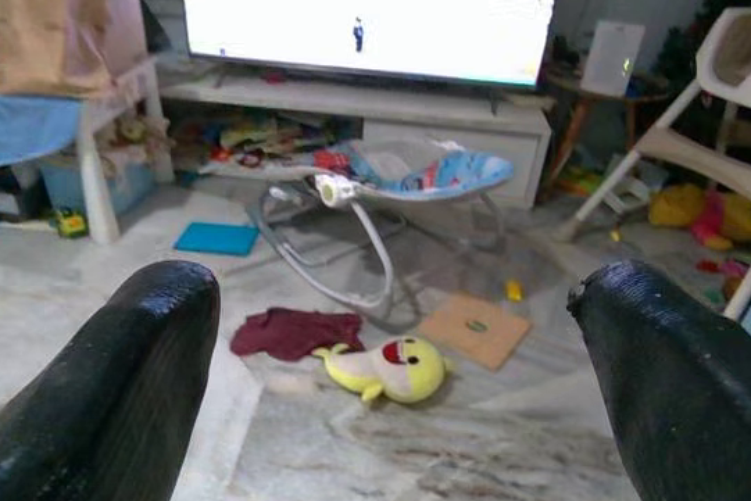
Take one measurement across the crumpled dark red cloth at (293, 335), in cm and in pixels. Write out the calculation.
Physical span ≈ 27.2 cm
Edges: (236, 331), (360, 341)
Span in the image = √((360 - 236)² + (341 - 331)²) = 124 px
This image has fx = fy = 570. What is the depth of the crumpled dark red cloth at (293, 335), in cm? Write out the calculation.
Distance = focal length · physical span / span in the image = 570 · 27.2 / 124 = 125.0 cm
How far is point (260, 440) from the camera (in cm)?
100.5
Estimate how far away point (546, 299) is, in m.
1.39
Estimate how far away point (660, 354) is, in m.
0.08
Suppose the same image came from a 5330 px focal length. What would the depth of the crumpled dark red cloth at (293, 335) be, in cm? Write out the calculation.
Distance = focal length · physical span / span in the image = 5330 · 27.2 / 124 = 1169.2 cm
